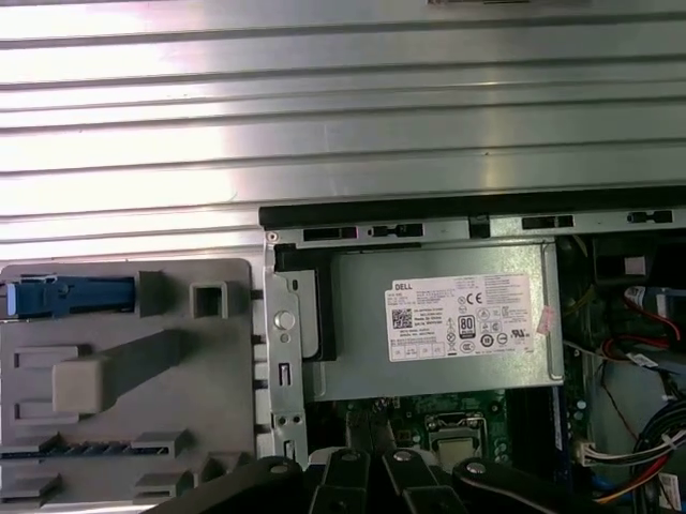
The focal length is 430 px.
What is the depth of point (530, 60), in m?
0.39
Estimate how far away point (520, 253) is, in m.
0.22
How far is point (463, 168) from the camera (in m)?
0.39
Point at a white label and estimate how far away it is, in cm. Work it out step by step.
Position in the image: (475, 315)
Edge pixels: (387, 321), (531, 311)
Size in pixels = √((531 - 387)² + (321 - 311)²) = 144 px
Actual size ≈ 7.6 cm
Depth = focal length × actual size / size in pixels = 430 × 7.6 / 144 = 22.7 cm
